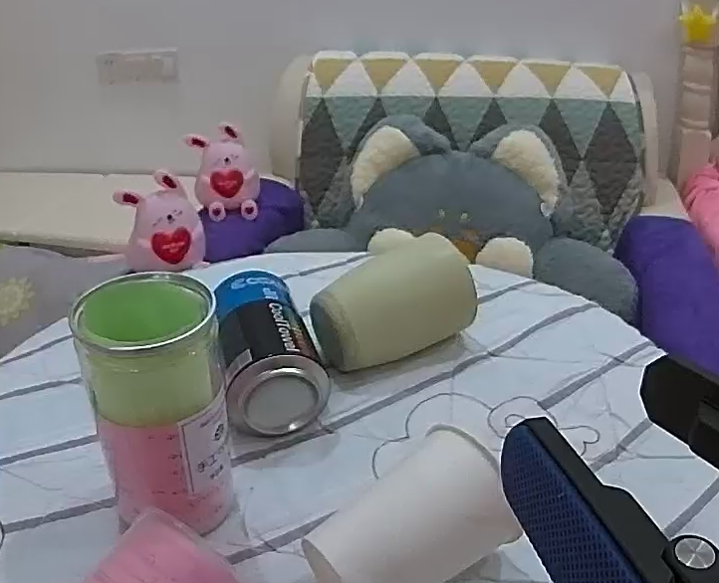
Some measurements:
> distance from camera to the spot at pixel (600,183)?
~1025 millimeters
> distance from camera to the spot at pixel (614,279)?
~864 millimeters
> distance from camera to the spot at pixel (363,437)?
~373 millimeters
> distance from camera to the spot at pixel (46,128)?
~1527 millimeters
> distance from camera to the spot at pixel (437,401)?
~400 millimeters
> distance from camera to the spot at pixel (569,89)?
~1053 millimeters
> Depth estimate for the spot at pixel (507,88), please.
~1076 millimeters
